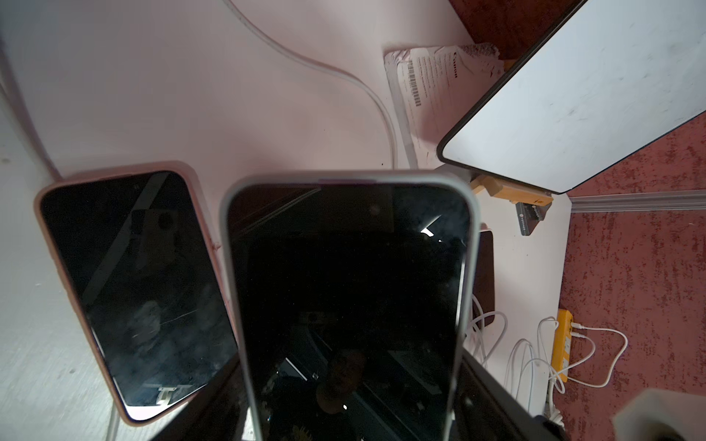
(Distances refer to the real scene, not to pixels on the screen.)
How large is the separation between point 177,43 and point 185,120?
0.169 ft

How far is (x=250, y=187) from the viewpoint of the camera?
0.067 metres

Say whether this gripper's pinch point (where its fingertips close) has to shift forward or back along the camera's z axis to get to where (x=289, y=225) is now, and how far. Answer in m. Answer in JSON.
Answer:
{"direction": "back", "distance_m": 0.026}

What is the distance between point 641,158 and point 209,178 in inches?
32.52

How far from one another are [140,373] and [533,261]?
2.166 feet

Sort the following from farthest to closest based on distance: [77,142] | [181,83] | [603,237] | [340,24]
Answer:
[603,237] → [340,24] → [181,83] → [77,142]

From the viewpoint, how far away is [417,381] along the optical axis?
80 mm

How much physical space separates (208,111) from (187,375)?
181 millimetres

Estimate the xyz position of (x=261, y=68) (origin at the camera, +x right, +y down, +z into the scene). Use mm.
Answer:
(-76, -121, 213)

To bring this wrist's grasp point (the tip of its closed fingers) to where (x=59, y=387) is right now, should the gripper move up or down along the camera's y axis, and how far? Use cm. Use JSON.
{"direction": "down", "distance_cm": 4.4}

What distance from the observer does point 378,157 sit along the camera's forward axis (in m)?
0.288

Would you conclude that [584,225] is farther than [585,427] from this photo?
Yes

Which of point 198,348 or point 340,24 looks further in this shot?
point 340,24

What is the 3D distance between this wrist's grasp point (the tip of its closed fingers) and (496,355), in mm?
479

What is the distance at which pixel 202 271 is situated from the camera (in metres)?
0.179

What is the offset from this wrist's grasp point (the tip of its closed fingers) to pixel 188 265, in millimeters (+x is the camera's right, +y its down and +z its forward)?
(-114, -20, 78)

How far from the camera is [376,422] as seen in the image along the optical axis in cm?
8.3

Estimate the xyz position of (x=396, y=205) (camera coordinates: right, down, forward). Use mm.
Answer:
(13, -3, 67)

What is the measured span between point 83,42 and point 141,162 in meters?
0.072

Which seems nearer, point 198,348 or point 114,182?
point 114,182

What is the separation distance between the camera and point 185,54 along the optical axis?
0.182 m

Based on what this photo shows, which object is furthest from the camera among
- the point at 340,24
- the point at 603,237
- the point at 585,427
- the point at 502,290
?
the point at 603,237

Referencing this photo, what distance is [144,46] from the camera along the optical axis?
0.169 m

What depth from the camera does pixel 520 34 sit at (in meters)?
0.408

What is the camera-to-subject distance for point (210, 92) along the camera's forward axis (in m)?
0.191

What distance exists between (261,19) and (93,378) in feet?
0.901

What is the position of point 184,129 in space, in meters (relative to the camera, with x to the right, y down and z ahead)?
(-0.122, -0.061, 0.181)
